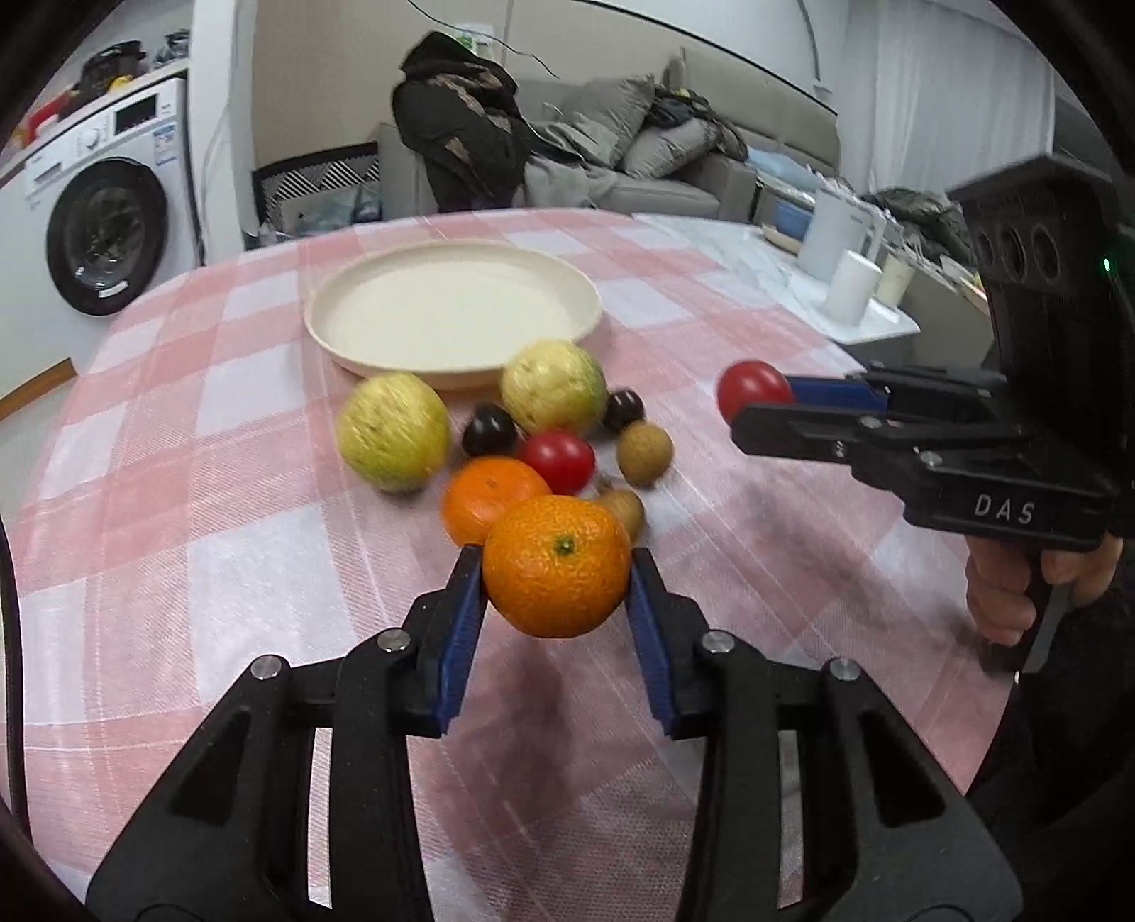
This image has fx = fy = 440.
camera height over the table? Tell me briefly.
The camera is at 15.2 cm.
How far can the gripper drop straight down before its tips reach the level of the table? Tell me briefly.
The tips are 3.6 cm up.
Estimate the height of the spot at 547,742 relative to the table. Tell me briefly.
It's 0.0 cm up.
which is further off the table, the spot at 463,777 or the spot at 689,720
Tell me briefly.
It's the spot at 689,720.
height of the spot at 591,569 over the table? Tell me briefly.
It's 5.9 cm up.
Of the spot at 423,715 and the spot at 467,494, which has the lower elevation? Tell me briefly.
The spot at 467,494 is lower.
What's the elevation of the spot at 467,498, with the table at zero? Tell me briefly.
Its height is 2.9 cm.
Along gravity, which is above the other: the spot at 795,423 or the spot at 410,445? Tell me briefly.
It's the spot at 795,423.
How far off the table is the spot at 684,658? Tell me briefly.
It's 7.0 cm up.
